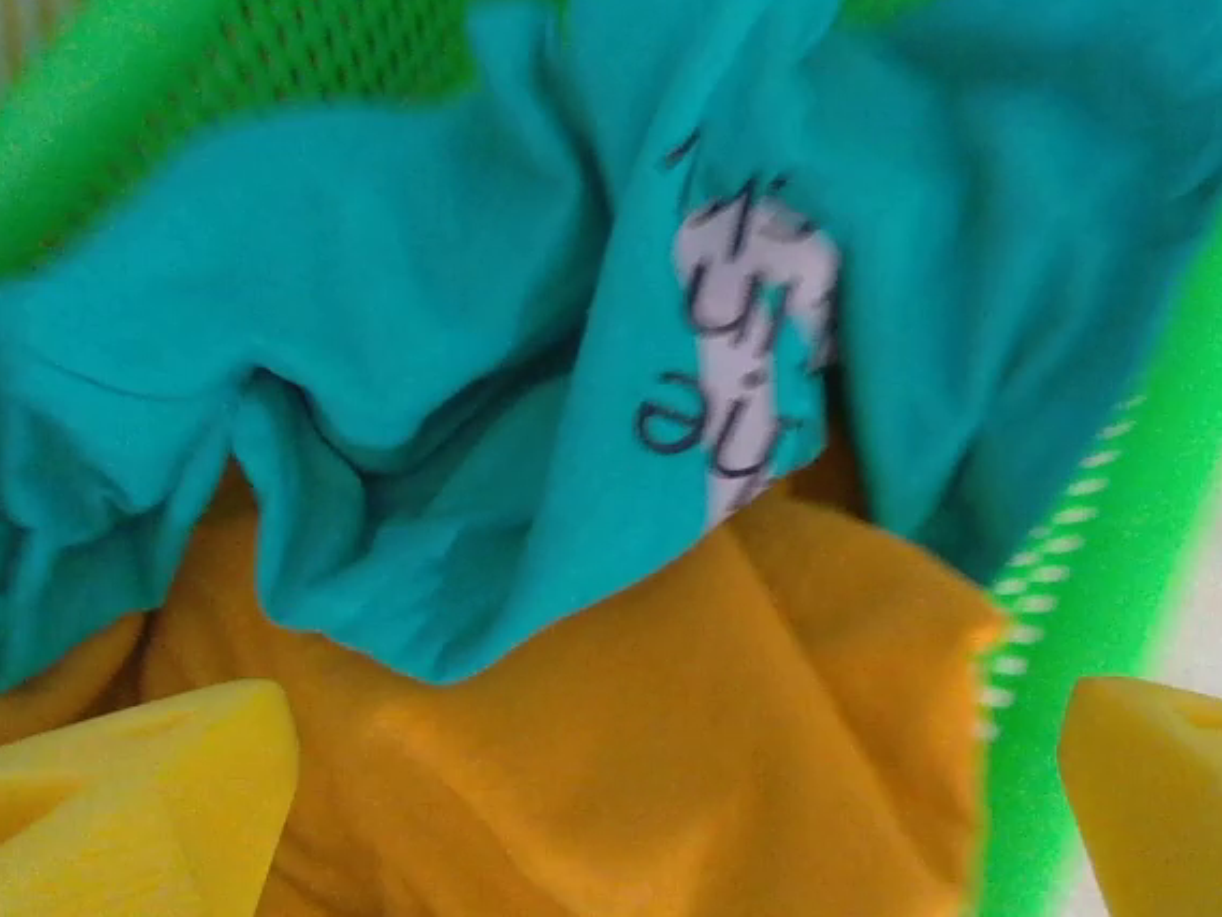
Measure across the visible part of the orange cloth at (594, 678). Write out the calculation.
Real span ~ 16.7 cm
Opposite edges: (41, 678), (978, 678)
Span in pixels = 978 - 41 = 937 px
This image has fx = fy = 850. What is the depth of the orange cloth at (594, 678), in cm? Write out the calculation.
Depth = focal length * real span / span in pixels = 850 * 16.7 / 937 = 15.1 cm
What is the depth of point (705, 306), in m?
0.15
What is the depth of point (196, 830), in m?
0.08
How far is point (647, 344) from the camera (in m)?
0.14
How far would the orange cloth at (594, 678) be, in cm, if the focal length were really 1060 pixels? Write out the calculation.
Depth = focal length * real span / span in pixels = 1060 * 16.7 / 937 = 18.9 cm
